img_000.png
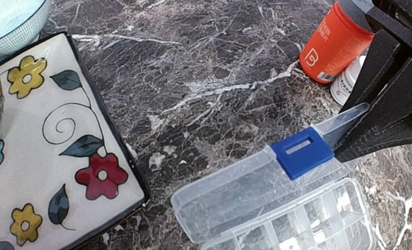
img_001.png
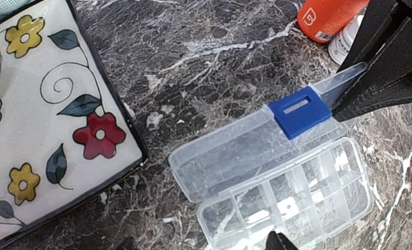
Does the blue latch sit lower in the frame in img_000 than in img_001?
yes
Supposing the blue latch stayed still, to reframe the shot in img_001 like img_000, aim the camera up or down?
up
